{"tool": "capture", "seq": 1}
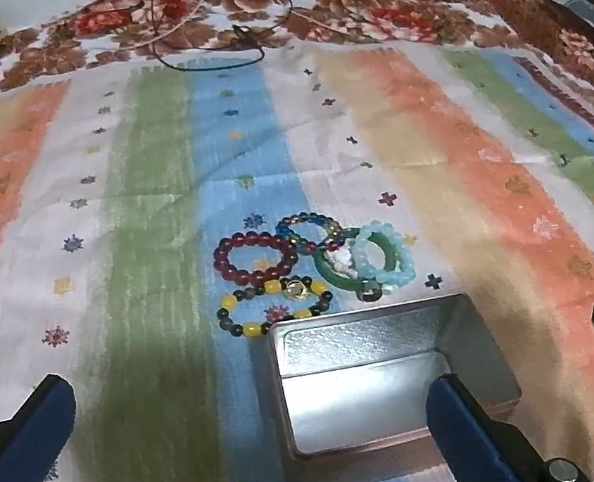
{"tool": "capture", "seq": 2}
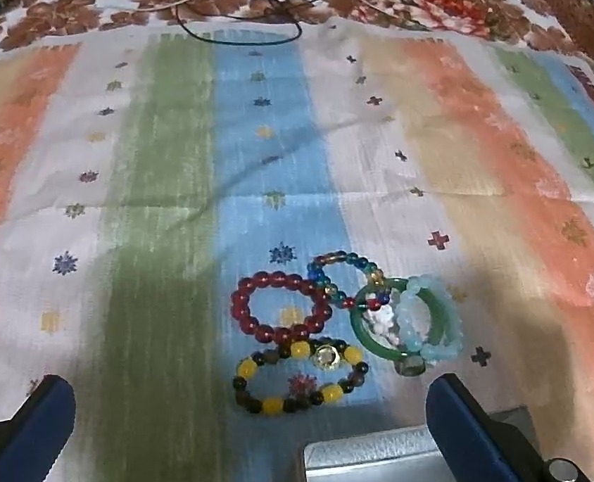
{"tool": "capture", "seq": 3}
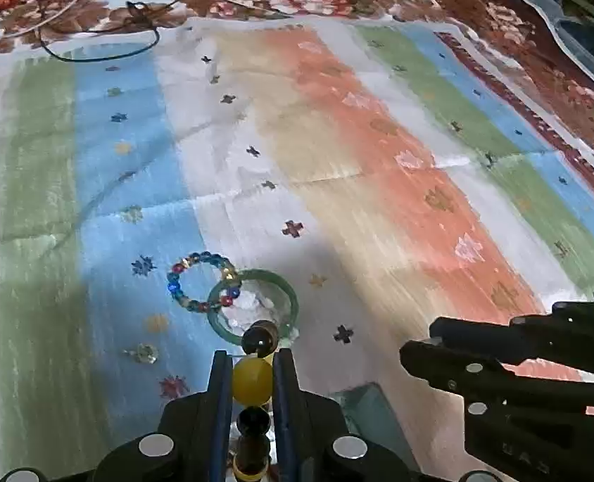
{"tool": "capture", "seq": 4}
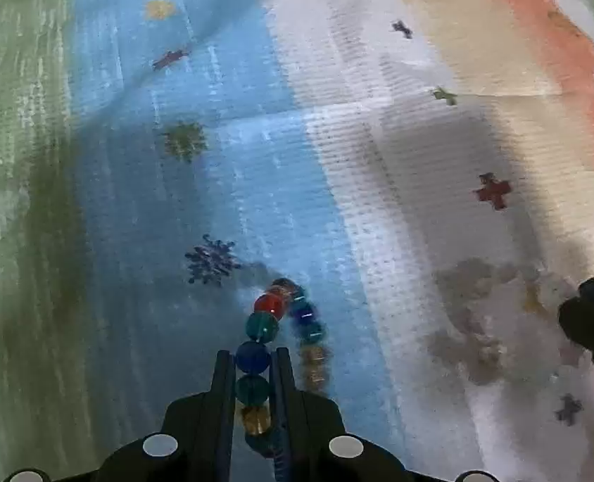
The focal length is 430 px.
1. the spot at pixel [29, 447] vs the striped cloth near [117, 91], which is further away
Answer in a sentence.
For the spot at pixel [29, 447] versus the striped cloth near [117, 91], the deeper object is the striped cloth near [117, 91].
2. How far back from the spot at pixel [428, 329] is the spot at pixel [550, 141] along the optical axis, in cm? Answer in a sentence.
The spot at pixel [550, 141] is farther from the camera than the spot at pixel [428, 329] by 5.3 cm.
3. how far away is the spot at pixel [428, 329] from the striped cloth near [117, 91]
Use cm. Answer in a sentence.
A string stretched from the striped cloth near [117, 91] to the spot at pixel [428, 329] would measure 19.0 cm.
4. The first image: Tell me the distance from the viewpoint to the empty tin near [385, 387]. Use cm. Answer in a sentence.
The camera sees the empty tin near [385, 387] at a depth of 30.0 cm.
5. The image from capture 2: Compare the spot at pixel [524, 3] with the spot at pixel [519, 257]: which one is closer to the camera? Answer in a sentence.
Between the spot at pixel [519, 257] and the spot at pixel [524, 3], the nearer to the camera turns out to be the spot at pixel [519, 257].
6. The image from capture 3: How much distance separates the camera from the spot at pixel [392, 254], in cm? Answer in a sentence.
Measured from the camera, the spot at pixel [392, 254] is 41.9 cm away.
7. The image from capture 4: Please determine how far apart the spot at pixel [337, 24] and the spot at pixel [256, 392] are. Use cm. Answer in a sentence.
The distance of the spot at pixel [337, 24] from the spot at pixel [256, 392] is about 21.1 cm.
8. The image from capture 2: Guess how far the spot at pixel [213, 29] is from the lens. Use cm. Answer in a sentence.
Looking through the camera, the spot at pixel [213, 29] is about 64.2 cm away.
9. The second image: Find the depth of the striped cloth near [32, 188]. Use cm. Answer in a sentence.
The striped cloth near [32, 188] lies at roughly 38.3 cm from the camera.
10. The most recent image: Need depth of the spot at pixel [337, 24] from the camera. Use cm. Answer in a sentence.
The spot at pixel [337, 24] has a depth from the camera of 23.3 cm.
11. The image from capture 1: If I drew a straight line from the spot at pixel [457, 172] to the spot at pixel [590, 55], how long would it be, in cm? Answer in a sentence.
distance from the spot at pixel [457, 172] to the spot at pixel [590, 55] is roughly 86.1 cm
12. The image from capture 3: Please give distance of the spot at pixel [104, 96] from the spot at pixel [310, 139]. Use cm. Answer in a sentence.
Taking depth into account, the spot at pixel [104, 96] and the spot at pixel [310, 139] are 27.7 cm apart.
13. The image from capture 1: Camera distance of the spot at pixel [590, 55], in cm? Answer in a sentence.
From where the picture was taken, the spot at pixel [590, 55] is about 90.9 cm away.
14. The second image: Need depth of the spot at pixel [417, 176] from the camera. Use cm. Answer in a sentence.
Measured from the camera, the spot at pixel [417, 176] is 43.7 cm away.
